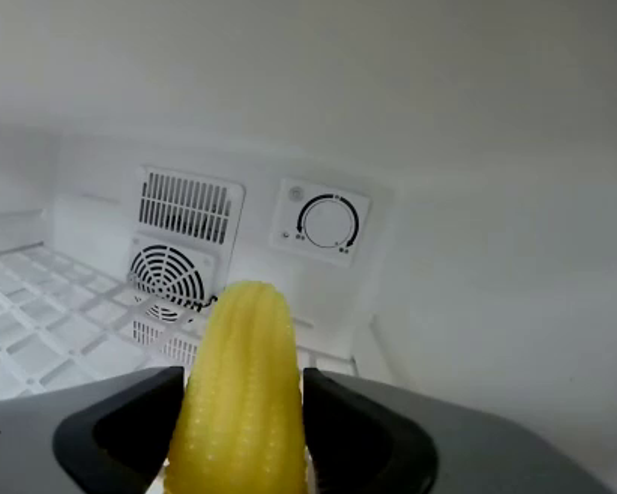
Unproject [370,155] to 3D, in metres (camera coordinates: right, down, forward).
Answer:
(0.049, -0.069, 0.172)

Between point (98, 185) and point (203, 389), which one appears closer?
point (203, 389)

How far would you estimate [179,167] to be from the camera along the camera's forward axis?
0.164 metres

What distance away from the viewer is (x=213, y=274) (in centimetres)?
18.1

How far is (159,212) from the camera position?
0.171 metres

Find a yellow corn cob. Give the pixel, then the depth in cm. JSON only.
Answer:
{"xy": [234, 460], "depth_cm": 5.9}

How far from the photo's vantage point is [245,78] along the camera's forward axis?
15.4cm

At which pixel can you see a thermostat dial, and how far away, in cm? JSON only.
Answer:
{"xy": [331, 222], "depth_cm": 18.1}

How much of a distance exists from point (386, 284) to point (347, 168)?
0.092 meters

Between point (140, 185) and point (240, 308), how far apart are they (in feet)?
0.517

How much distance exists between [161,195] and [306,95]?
0.485ft

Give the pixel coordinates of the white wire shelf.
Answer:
(18,316)

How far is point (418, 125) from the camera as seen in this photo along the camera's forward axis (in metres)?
0.169

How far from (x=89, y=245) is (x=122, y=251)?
1.95 inches

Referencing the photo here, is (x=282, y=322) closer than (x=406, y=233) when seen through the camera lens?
Yes

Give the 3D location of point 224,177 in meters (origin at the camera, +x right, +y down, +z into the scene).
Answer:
(-0.065, -0.057, 0.169)

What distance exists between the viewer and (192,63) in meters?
0.147

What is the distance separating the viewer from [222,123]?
16.1cm

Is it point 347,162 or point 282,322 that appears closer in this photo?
point 282,322

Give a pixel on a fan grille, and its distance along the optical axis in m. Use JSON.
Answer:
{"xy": [170, 277], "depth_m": 0.177}

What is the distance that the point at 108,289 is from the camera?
16.5cm
